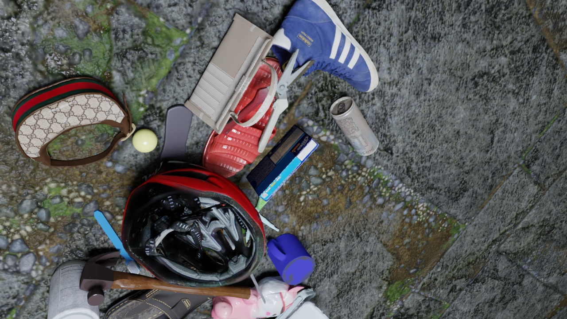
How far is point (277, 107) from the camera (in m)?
0.68
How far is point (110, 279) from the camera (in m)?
0.76
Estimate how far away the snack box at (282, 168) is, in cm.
79.4
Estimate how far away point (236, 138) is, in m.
0.71
